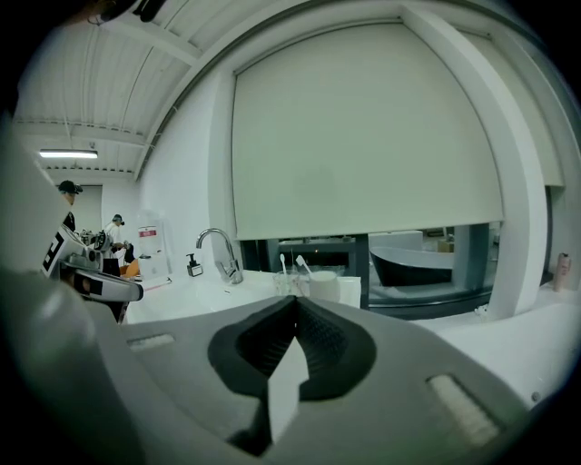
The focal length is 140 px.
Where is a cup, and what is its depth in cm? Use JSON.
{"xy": [323, 286], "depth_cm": 36.2}
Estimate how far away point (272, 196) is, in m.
0.765
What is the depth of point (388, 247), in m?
1.363
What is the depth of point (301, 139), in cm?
66.5
